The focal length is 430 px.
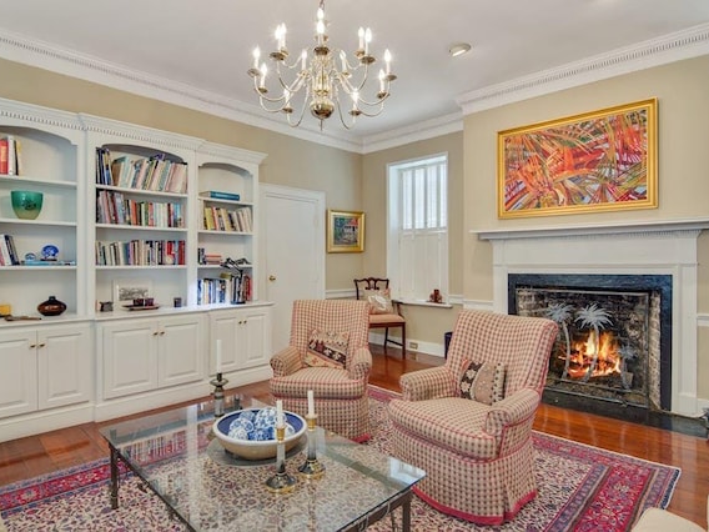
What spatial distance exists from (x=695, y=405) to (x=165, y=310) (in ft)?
14.5

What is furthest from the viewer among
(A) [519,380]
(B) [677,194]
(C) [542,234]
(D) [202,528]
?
(C) [542,234]

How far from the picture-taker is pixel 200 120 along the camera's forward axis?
14.5ft

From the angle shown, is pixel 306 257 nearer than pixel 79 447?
No

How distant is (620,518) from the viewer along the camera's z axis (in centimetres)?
208

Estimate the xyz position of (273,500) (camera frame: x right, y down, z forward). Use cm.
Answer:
(-29, 84, 153)

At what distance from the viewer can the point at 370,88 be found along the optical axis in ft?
14.4

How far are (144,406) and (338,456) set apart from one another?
8.03ft

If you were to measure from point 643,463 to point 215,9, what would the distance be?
4.01 meters

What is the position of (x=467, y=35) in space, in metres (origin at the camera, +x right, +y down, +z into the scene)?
(0.88, -1.79, 3.35)

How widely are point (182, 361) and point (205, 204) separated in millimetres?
1610

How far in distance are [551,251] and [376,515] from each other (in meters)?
3.29

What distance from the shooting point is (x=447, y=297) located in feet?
17.6

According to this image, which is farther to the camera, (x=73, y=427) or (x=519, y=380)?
(x=73, y=427)

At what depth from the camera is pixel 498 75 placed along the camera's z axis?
162 inches

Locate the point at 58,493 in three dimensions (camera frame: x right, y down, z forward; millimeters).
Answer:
(-1581, 1214, 2270)

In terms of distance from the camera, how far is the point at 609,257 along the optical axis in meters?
3.75

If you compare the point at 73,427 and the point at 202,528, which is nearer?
the point at 202,528

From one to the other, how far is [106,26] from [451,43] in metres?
2.61

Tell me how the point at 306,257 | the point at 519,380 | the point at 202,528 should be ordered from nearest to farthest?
1. the point at 202,528
2. the point at 519,380
3. the point at 306,257

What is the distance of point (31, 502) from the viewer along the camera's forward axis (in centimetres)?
219

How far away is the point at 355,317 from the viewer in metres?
3.31

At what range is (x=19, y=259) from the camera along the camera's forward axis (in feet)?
10.8
